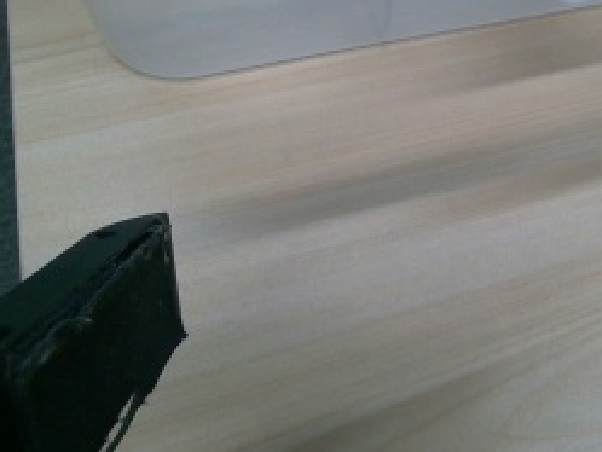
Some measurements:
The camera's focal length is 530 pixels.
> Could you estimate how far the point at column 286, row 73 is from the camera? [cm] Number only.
18.0
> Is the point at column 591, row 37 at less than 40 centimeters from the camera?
yes
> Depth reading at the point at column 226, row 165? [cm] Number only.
16.8
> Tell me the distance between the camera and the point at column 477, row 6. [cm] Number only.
17.1
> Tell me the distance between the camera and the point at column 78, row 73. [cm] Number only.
18.3
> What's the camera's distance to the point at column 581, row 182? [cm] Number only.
15.8
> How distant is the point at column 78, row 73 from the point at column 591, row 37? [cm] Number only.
18.1
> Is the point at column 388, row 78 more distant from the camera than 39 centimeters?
no
